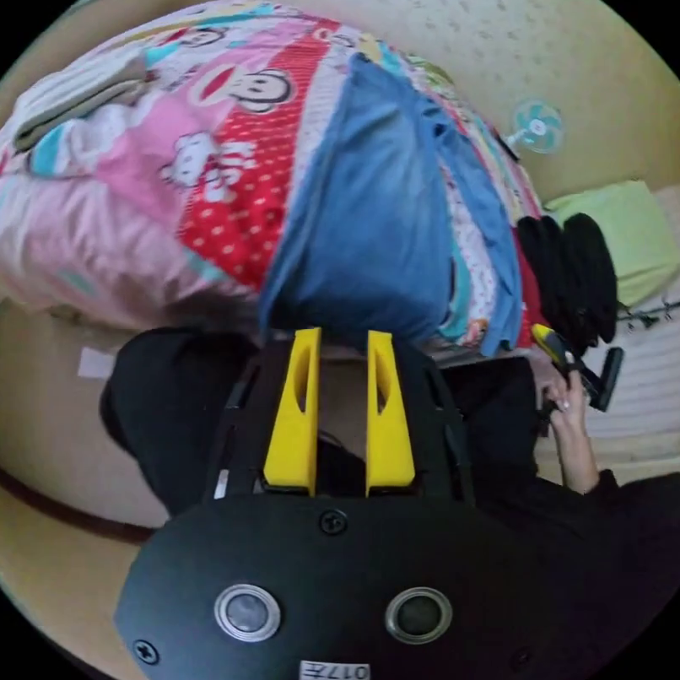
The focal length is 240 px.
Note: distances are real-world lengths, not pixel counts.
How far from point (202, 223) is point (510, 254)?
1.652 ft

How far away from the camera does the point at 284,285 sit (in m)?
0.218

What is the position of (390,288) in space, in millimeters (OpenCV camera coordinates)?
(56, -58, 259)

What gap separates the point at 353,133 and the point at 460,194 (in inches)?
10.73

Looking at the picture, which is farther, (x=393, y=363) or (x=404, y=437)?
(x=393, y=363)

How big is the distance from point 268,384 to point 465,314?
32.2cm

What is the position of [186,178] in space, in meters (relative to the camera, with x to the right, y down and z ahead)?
(-0.144, -0.149, 0.163)

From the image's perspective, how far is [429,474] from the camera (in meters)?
0.061

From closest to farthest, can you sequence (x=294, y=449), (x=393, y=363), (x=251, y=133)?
(x=294, y=449) → (x=393, y=363) → (x=251, y=133)

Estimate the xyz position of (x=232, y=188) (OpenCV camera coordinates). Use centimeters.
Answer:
(-10.3, -14.3, 18.5)

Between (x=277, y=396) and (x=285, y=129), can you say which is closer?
(x=277, y=396)

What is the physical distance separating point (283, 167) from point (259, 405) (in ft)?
0.820

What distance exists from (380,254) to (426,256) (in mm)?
73

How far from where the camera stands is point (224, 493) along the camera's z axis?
5.5 cm

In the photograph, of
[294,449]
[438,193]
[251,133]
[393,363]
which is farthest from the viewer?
[438,193]

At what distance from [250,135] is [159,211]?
0.466 feet

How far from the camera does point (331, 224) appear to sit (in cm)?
23.2

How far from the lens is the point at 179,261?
0.176 metres

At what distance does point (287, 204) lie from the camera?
0.692ft

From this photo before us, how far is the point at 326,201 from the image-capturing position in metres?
0.233

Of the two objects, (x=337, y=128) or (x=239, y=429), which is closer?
(x=239, y=429)

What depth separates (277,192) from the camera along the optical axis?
0.206m

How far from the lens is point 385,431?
0.074 meters
